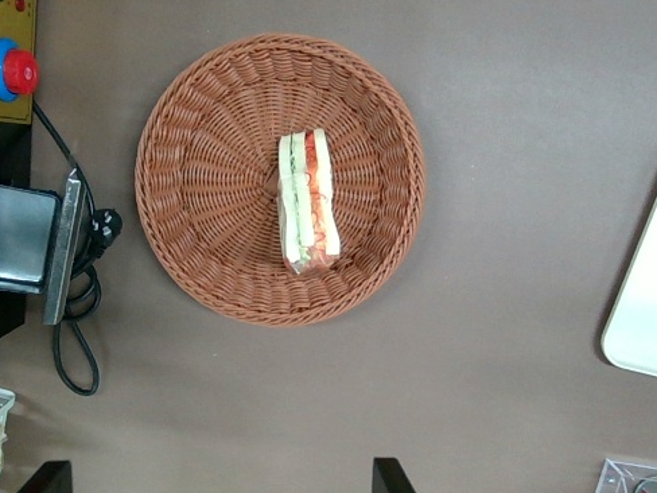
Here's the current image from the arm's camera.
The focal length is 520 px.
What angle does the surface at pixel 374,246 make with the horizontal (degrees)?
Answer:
58
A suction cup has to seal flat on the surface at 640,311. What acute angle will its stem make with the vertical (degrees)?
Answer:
1
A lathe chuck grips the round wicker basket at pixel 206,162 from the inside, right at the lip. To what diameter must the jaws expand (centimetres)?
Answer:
27.1
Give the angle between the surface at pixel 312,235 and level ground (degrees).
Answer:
38
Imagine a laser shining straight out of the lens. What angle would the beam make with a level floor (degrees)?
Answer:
80
